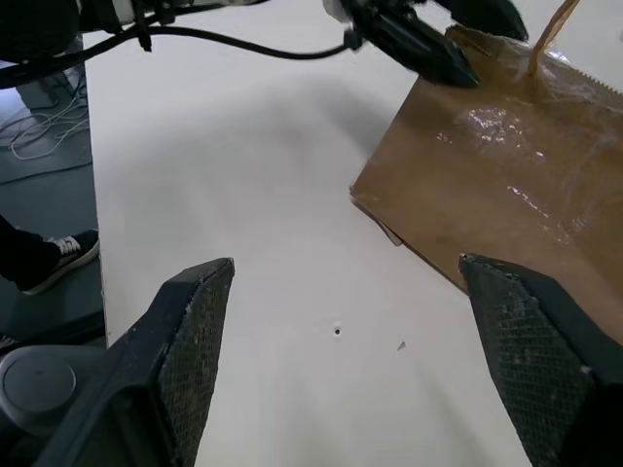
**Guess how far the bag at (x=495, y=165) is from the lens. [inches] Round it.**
around 9 inches

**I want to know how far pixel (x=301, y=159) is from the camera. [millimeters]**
around 343 millimeters

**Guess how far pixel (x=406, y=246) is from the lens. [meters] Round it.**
around 0.28 meters

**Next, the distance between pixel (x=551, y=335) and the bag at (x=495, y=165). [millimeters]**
around 190 millimeters

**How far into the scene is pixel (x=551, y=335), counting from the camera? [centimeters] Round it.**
around 7 centimeters

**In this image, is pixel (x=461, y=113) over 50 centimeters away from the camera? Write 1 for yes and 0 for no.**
0

